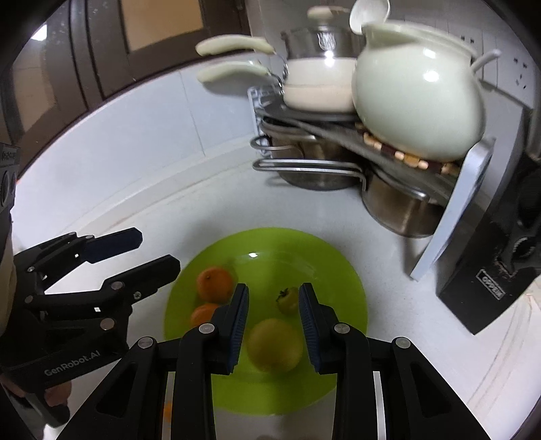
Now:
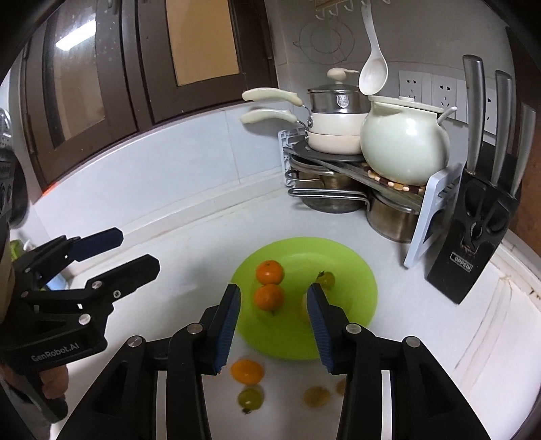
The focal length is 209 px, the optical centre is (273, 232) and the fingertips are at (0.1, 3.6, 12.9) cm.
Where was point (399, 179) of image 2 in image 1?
[411, 148]
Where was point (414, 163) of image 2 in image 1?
[435, 125]
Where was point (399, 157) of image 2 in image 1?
[412, 115]
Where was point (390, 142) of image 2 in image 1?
[397, 91]
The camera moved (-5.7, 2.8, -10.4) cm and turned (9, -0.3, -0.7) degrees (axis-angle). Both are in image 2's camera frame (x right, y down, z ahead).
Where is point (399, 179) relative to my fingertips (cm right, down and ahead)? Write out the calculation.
Match in image 1: (411, 148)
Lens distortion: too large to triangulate
Estimated depth ≈ 26.5 cm
Right of the camera ≈ 18.8 cm
Down from the camera ≈ -8.0 cm
Offset = (right, down, depth) - fingertips = (18.8, -8.0, 26.5) - (0.1, 3.6, 12.9) = (18.7, -11.6, 13.6) cm
Between the fingers? no
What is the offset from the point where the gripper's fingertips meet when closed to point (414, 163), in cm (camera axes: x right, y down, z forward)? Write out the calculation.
Match in image 1: (435, 125)
Lens distortion: too large to triangulate
Estimated depth ≈ 22.9 cm
Right of the camera ≈ 19.4 cm
Down from the camera ≈ -9.5 cm
Offset = (right, down, depth) - fingertips = (19.4, -9.5, 22.9) - (0.1, 3.6, 12.9) = (19.3, -13.1, 10.0) cm
Between the fingers? no
